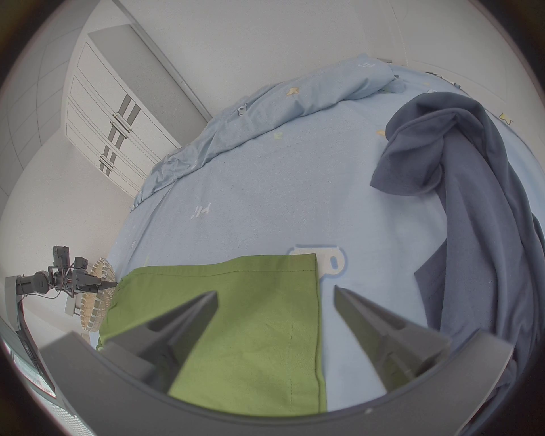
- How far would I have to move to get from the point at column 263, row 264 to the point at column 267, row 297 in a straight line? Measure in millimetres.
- 31 mm
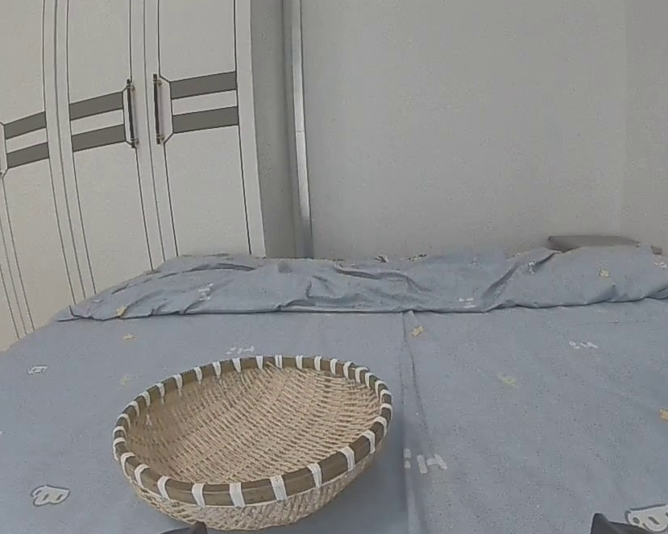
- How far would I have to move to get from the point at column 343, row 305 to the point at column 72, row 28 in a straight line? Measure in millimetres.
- 1515 mm
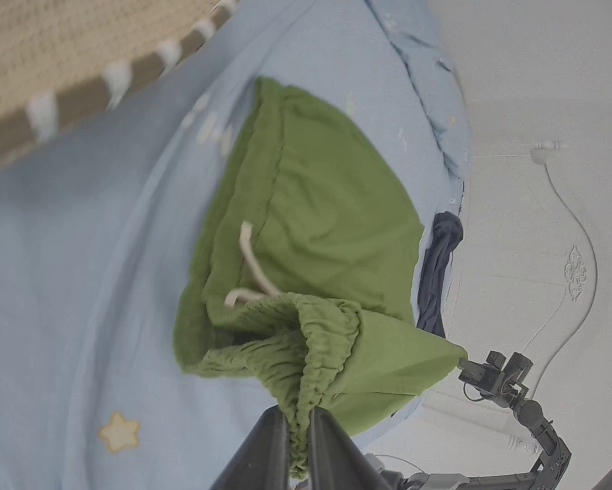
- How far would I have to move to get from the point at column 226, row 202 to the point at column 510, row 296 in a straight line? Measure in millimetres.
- 1105 mm
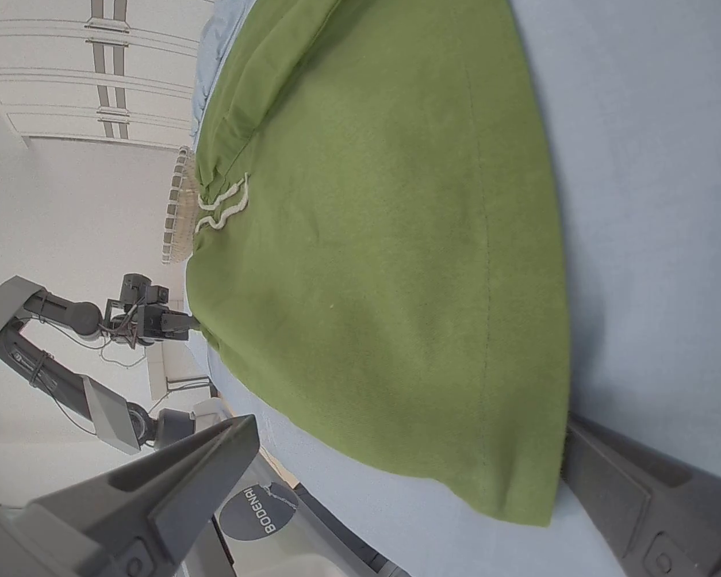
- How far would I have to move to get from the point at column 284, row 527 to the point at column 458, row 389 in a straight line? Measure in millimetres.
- 240 mm
